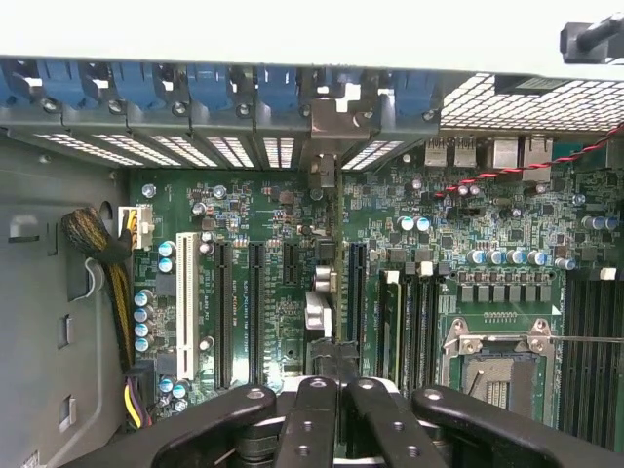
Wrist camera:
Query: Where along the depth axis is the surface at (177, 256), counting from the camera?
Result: 0.220 meters
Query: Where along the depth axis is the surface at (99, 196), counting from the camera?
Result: 0.203 meters
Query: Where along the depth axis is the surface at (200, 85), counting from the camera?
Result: 0.110 meters
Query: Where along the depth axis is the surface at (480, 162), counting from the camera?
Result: 0.229 meters
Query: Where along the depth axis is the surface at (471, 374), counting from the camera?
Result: 0.246 meters
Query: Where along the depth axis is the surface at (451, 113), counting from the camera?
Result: 0.177 meters
